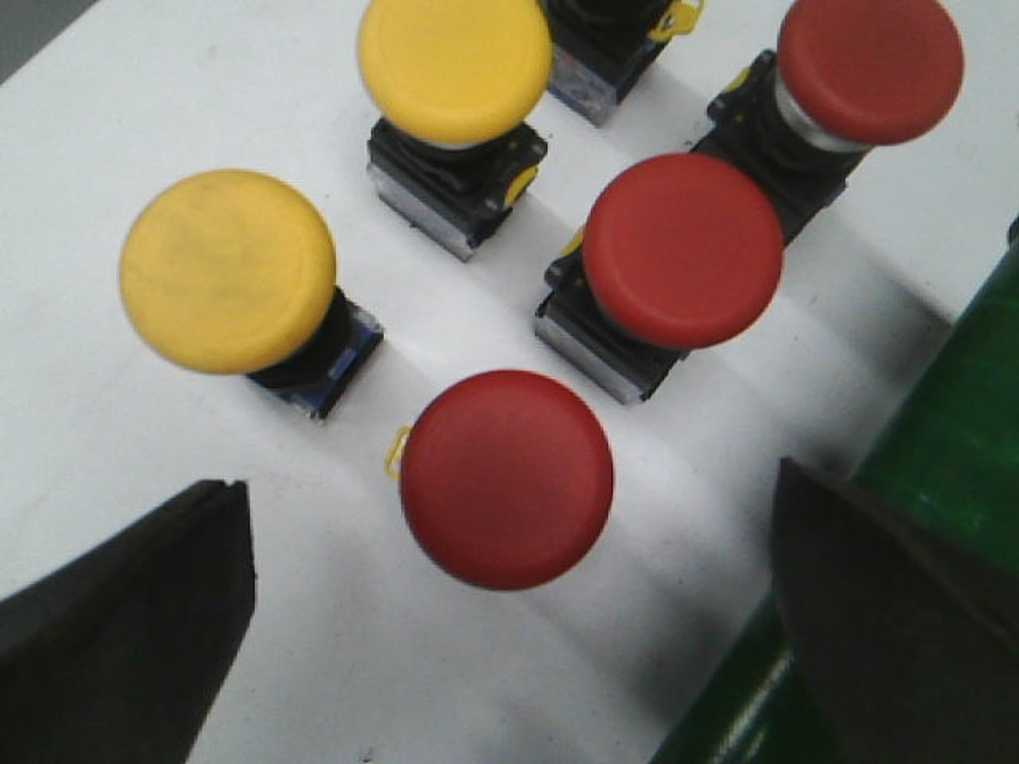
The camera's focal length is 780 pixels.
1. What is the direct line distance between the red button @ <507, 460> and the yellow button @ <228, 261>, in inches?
2.4in
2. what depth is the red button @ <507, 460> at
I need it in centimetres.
13.8cm
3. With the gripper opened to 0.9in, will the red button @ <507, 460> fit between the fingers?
no
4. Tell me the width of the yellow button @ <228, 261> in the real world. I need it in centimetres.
3.7cm
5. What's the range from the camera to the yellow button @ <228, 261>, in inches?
5.6in
